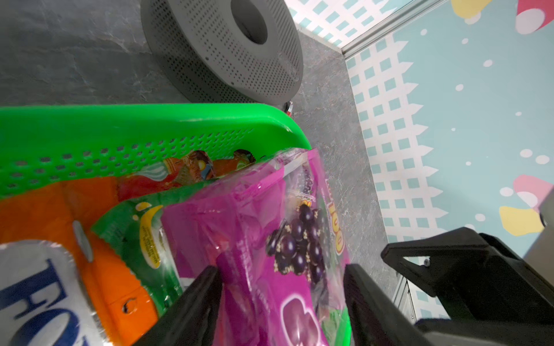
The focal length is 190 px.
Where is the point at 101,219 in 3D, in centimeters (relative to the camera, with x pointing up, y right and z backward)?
(-2.6, -9.8, -10.7)

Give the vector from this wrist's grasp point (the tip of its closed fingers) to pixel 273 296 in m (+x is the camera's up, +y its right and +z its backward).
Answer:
(-0.010, -0.003, -0.002)

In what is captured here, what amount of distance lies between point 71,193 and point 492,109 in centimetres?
72.7

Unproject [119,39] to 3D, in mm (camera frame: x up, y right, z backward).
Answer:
(120, -160, -193)

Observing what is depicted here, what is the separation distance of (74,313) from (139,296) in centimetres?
2.5

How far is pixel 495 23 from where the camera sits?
1.440 feet

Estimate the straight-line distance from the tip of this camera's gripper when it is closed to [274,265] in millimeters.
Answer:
9

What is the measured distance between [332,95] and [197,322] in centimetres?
51.5

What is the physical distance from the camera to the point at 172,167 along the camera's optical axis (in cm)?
15.0

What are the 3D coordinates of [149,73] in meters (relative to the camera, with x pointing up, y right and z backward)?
(0.095, -0.140, -0.208)

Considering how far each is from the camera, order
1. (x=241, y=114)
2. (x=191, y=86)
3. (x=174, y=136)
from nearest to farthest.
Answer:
(x=174, y=136)
(x=241, y=114)
(x=191, y=86)

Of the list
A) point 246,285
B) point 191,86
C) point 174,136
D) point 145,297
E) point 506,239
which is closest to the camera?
point 246,285

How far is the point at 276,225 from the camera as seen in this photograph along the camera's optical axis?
11.1 cm

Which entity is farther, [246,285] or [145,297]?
[145,297]

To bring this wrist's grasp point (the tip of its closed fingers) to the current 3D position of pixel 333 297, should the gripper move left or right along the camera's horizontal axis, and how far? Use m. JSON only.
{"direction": "right", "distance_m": 0.040}

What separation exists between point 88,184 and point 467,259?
11.08 inches

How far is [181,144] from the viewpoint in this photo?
0.15 metres

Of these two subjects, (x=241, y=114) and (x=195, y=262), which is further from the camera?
(x=241, y=114)

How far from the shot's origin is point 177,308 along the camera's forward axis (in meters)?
0.07

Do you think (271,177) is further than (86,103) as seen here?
No

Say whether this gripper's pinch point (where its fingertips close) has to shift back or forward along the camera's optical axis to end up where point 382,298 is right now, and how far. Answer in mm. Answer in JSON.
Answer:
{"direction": "back", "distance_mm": 26}

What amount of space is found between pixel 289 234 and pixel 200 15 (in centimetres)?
20.3

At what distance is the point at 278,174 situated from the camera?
0.12 m

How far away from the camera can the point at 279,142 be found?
22.0 cm

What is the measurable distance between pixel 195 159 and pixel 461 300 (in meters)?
0.26

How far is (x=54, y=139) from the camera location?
8.8cm

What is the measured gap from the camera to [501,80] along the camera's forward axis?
0.44m
